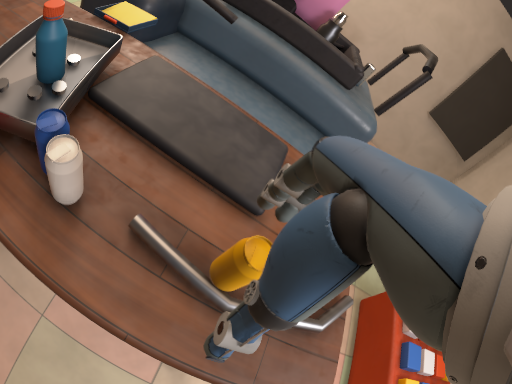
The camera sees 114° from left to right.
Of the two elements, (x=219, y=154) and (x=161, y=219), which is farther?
(x=219, y=154)

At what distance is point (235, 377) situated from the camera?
0.846 feet

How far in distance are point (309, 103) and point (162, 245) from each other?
4.362 ft

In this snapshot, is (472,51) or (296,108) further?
(472,51)

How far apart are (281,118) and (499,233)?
4.613 ft

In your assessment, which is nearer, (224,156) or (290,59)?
(224,156)

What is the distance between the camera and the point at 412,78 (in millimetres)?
2499

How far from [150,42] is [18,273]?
4.219ft

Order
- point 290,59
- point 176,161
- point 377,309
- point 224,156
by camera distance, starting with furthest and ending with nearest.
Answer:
point 377,309 > point 290,59 > point 224,156 > point 176,161

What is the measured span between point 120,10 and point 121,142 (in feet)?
1.543

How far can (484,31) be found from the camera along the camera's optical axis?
170.4 centimetres

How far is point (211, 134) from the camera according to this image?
1.382 ft

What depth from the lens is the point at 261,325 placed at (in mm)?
147

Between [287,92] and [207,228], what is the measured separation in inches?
49.06

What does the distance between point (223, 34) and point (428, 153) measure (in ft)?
10.492

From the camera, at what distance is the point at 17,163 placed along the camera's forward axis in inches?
9.25

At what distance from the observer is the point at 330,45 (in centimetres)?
124.7

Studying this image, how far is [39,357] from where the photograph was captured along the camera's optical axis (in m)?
0.561

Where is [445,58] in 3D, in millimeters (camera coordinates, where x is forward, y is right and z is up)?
(2160, 2240, 1578)

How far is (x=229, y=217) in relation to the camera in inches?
15.12

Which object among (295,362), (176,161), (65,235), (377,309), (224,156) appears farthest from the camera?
(377,309)

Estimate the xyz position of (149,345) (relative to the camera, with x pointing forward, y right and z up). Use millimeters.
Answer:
(232, -118, -170)

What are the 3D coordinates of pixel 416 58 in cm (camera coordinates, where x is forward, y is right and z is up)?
(232.1, 188.7, 156.9)
